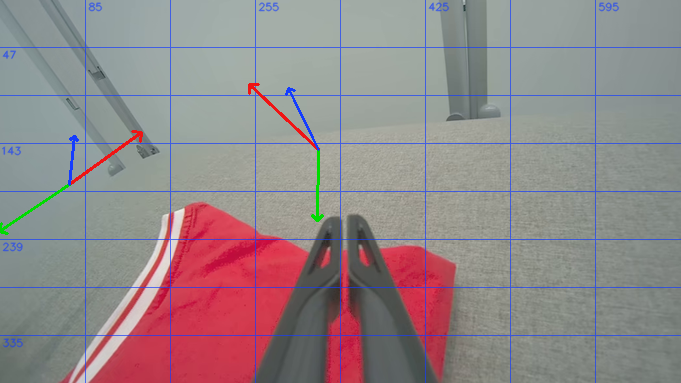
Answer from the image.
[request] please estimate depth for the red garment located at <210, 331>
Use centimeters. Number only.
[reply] 16.9
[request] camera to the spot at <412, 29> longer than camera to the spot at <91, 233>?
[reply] Yes.
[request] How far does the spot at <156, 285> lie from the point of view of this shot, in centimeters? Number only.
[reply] 20.9
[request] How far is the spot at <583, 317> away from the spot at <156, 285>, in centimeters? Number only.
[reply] 24.4
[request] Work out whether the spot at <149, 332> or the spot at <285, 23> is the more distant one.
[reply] spot at <285, 23>
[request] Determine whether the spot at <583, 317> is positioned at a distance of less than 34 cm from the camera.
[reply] Yes.
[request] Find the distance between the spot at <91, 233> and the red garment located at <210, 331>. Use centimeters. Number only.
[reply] 30.5
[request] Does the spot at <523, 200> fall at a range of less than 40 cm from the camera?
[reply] Yes.
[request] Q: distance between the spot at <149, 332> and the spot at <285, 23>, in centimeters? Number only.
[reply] 63.8
